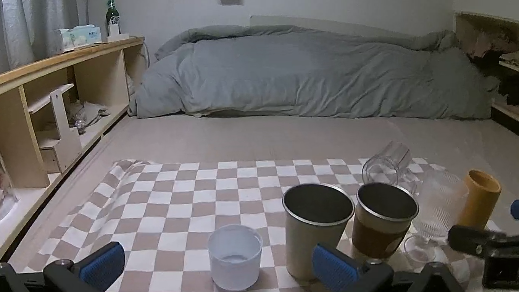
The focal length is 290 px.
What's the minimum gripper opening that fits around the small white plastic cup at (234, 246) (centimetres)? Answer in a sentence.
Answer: In reality, the small white plastic cup at (234, 246) is 5.8 cm wide.
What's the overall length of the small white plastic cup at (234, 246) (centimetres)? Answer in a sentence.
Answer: Taking its longest dimension, the small white plastic cup at (234, 246) measures about 8.5 cm.
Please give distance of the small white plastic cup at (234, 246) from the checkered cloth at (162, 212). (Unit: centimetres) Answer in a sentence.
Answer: Taking depth into account, the small white plastic cup at (234, 246) and the checkered cloth at (162, 212) are 16.3 cm apart.
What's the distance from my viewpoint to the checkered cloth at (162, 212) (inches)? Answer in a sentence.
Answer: In camera coordinates, the checkered cloth at (162, 212) has a depth of 18.7 in.
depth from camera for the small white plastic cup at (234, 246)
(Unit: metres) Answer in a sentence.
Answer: Relative to the camera, the small white plastic cup at (234, 246) sits at a depth of 0.365 m.
